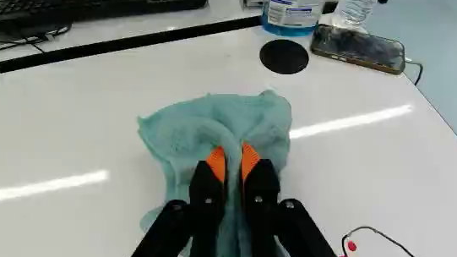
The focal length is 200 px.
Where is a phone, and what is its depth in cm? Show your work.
Pixel: (348, 46)
Endpoints: (312, 37), (404, 60)
Apparent size = √((404 − 312)² + (60 − 37)²) = 95 px
True size ≈ 16.5 cm
Distance = focal length × true size ÷ apparent size = 200 × 16.5 ÷ 95 = 34.7 cm
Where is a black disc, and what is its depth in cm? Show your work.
Pixel: (285, 57)
Endpoints: (259, 57), (308, 57)
Apparent size = 308 − 259 = 49 px
True size ≈ 9.1 cm
Distance = focal length × true size ÷ apparent size = 200 × 9.1 ÷ 49 = 37.1 cm
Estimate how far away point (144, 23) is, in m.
0.424
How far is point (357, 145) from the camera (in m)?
0.289
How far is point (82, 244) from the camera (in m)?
0.224
